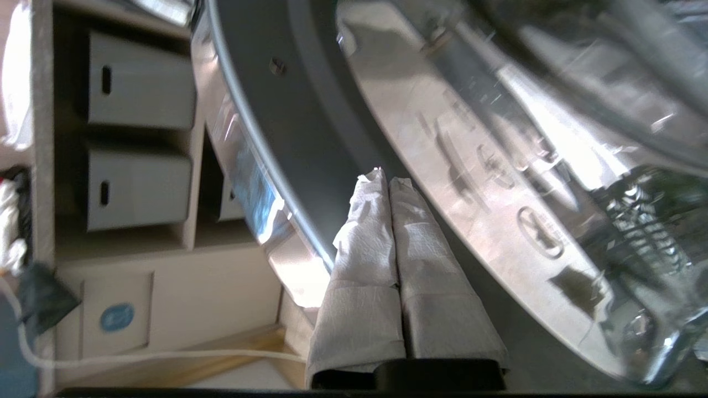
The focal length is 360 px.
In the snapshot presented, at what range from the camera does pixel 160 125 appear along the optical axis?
108.6 cm

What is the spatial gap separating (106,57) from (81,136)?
27.8 cm

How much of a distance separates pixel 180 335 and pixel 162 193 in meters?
0.517

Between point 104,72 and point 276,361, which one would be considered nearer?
point 104,72

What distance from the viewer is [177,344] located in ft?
4.162

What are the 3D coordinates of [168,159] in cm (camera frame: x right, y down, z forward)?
(-57.4, -13.1, 112.1)

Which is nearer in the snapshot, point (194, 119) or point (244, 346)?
point (194, 119)

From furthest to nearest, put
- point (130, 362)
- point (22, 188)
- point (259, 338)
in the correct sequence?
point (259, 338) → point (130, 362) → point (22, 188)

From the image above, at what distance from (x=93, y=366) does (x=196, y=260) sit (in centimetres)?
41.8

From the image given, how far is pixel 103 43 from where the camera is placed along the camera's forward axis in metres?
0.941

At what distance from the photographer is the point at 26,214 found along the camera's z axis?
0.914m

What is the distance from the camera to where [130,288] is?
1.125 m

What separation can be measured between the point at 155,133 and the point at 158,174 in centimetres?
24.7

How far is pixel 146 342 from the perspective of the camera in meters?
1.191

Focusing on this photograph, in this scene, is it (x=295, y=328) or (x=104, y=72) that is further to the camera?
(x=295, y=328)

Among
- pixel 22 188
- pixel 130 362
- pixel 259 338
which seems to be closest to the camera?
pixel 22 188

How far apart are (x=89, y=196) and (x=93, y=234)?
21.7 cm

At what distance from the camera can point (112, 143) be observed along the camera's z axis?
108.8 centimetres

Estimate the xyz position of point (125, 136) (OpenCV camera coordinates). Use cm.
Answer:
(-76.6, -21.8, 121.3)

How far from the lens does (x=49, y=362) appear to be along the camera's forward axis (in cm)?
99.0

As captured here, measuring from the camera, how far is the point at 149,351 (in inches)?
47.31

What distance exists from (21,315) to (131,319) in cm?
27.0

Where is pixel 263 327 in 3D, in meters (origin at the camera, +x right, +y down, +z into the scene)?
(-0.386, 0.542, 1.544)
